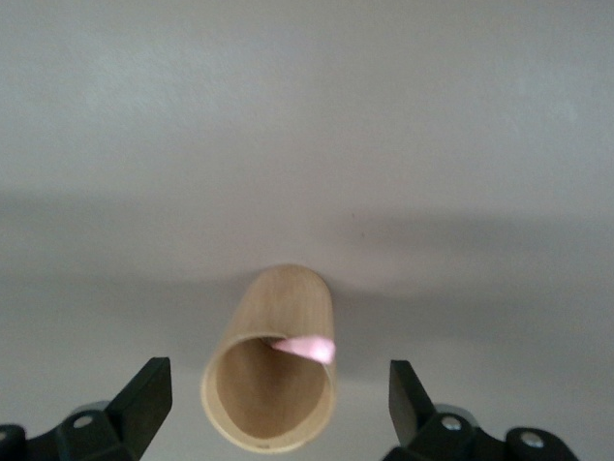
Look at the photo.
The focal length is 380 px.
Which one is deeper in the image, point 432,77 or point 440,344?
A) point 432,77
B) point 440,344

B

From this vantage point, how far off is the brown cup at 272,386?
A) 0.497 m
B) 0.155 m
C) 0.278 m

C

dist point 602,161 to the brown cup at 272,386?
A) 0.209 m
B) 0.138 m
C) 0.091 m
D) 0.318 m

D

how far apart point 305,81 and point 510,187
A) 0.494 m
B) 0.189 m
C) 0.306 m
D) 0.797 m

B

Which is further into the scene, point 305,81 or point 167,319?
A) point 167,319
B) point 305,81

A

